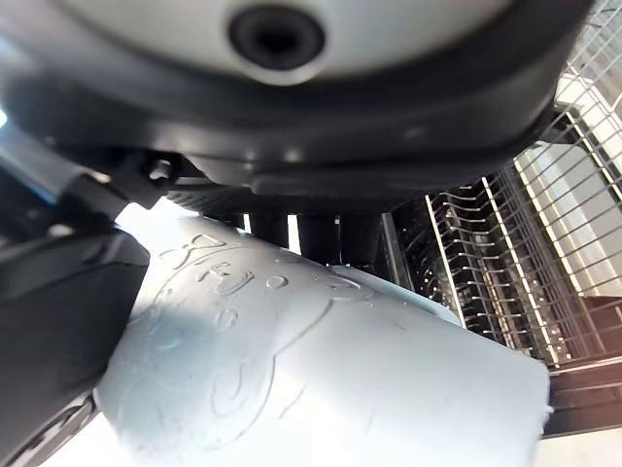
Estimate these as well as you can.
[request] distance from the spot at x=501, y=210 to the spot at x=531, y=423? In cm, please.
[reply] 41.6 cm.
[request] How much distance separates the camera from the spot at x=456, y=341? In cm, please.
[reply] 7.6 cm.
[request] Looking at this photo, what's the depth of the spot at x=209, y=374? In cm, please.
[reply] 7.1 cm.
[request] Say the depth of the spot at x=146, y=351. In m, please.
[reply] 0.079 m.
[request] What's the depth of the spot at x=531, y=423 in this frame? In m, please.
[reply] 0.060 m.
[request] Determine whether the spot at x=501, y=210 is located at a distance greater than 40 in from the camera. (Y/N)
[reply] N.
